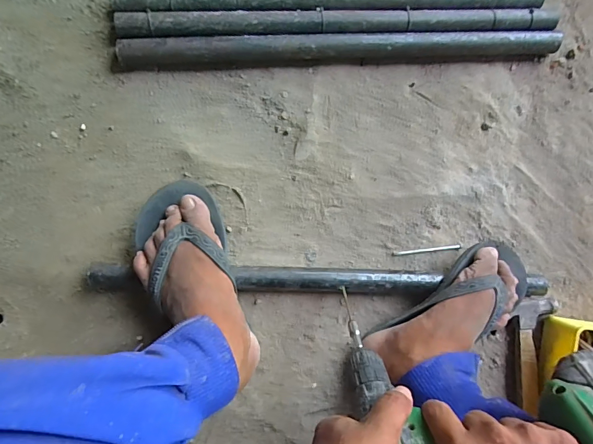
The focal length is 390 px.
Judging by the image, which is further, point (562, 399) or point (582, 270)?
point (582, 270)

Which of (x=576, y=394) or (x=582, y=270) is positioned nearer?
(x=576, y=394)

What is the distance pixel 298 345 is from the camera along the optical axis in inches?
20.75

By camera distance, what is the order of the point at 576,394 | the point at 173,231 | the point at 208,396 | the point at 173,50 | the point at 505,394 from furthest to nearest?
the point at 505,394
the point at 173,50
the point at 173,231
the point at 208,396
the point at 576,394

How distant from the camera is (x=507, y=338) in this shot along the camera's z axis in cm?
55.6

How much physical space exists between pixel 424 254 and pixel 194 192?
1.055 feet

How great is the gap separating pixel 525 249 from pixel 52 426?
0.58 m

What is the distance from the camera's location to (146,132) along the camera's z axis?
50.8cm

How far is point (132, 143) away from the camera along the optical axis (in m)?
0.51

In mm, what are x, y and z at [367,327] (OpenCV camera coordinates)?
(95, 141, 530)

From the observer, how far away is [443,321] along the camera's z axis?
458mm

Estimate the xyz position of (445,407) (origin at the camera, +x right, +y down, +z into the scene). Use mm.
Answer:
(119, 149, 316)

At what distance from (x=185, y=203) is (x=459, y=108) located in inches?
15.94

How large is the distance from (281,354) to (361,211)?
8.65 inches

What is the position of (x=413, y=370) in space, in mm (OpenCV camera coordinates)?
(127, 162, 428)

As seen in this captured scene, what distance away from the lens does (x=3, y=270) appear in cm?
48.7

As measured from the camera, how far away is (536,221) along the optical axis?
1.874 feet

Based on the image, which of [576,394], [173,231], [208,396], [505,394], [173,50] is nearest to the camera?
[576,394]

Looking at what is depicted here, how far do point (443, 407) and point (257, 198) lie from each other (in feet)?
1.06

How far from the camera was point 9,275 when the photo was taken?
0.49 meters

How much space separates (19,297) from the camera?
491 mm

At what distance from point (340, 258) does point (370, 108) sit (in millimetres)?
212

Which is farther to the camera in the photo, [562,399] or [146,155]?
[146,155]
